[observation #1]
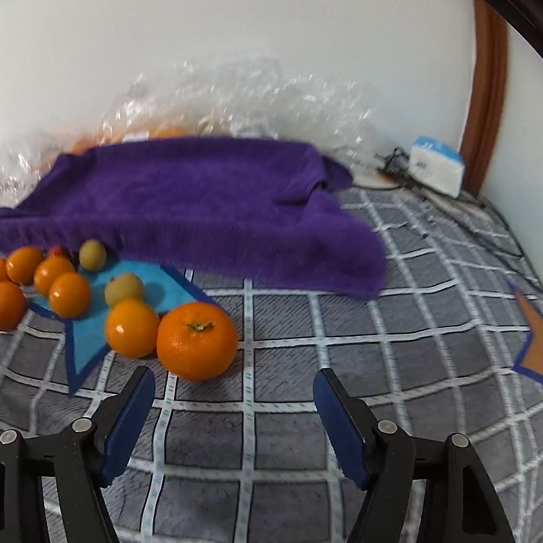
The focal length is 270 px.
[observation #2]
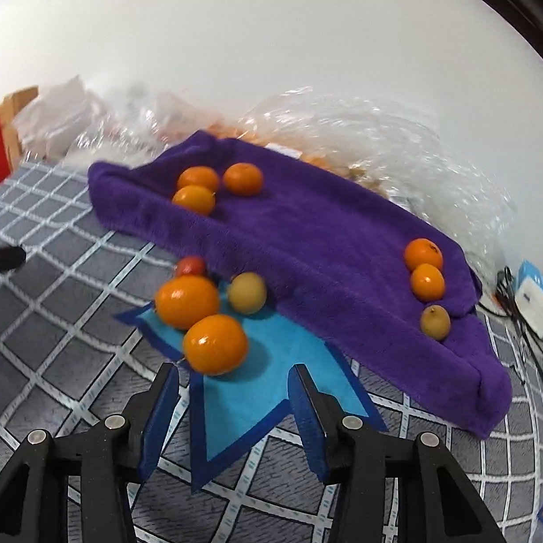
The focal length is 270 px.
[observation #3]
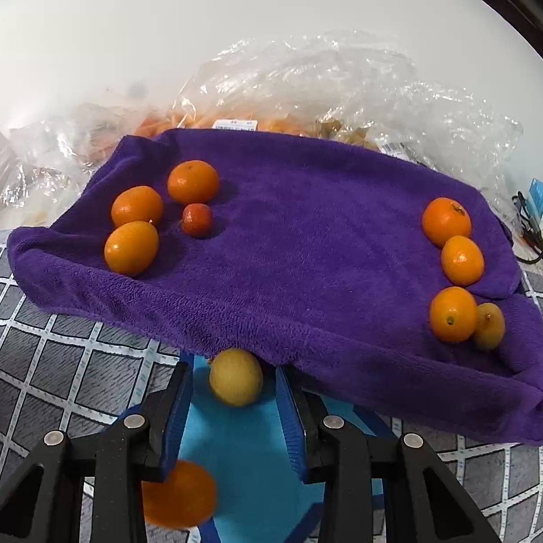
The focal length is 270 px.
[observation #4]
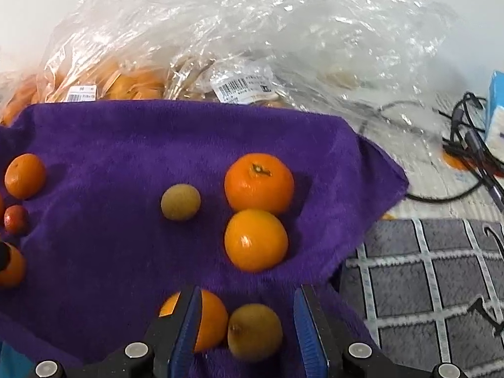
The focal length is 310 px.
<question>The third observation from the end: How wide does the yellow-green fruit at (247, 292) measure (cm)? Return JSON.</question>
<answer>{"result_cm": 2.6}</answer>
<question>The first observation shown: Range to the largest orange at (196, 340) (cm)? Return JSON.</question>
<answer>{"result_cm": 12.6}</answer>
